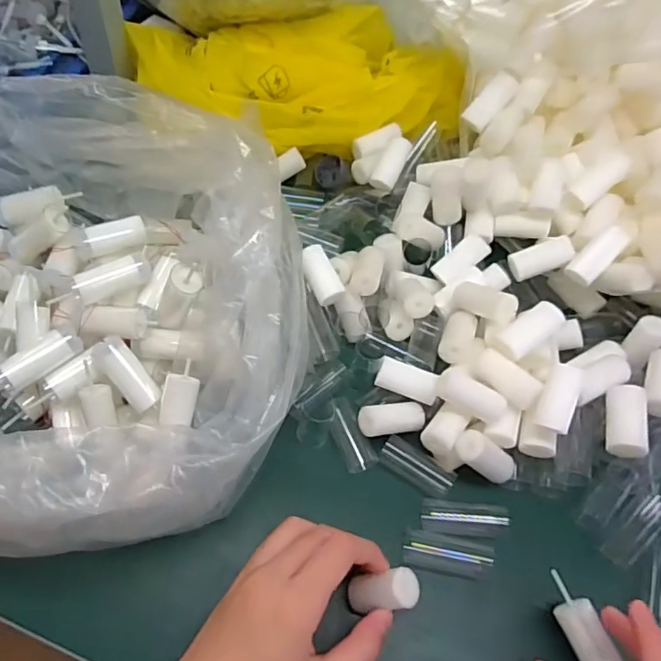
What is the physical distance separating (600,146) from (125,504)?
0.43 meters

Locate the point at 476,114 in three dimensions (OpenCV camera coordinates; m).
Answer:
(0.107, -0.164, 0.459)

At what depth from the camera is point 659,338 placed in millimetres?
395

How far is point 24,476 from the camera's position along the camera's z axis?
248 millimetres

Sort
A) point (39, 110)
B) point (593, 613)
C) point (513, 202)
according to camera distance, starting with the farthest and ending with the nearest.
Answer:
point (513, 202), point (39, 110), point (593, 613)

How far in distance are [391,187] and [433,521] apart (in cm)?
26.4

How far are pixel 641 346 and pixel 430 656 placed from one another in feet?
0.79

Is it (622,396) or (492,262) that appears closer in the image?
(622,396)

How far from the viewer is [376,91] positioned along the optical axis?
1.628ft

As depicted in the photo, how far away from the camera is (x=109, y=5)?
1.514ft

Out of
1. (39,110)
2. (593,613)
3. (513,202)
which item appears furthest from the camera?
(513,202)

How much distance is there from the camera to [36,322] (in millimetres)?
331

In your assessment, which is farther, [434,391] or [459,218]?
[459,218]

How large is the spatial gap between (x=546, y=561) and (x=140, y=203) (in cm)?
35.8

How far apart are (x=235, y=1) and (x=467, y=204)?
9.82 inches

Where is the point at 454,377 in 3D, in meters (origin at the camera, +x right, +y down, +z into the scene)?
(0.075, 0.031, 0.366)

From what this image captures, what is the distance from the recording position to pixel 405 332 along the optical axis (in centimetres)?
40.3

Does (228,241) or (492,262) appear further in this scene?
(492,262)

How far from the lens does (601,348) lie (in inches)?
16.32

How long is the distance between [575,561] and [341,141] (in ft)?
1.21

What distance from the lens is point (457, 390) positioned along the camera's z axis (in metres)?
0.37

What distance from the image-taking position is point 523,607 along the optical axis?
1.139 feet

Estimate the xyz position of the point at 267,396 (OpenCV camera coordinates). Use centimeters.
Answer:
(-3.8, 3.9, 31.5)
